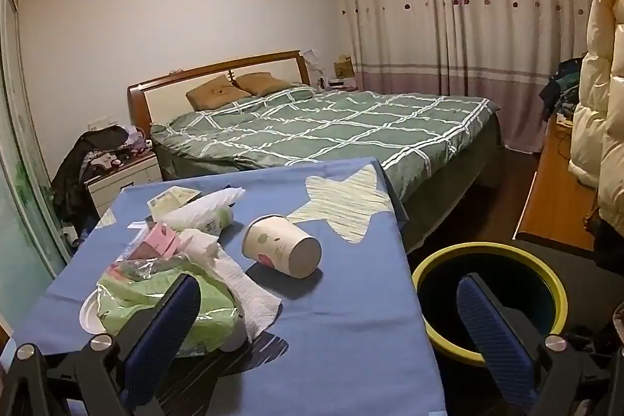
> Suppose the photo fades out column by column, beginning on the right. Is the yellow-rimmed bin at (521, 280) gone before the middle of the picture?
yes
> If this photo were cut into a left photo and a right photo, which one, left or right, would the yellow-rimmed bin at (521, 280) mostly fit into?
right
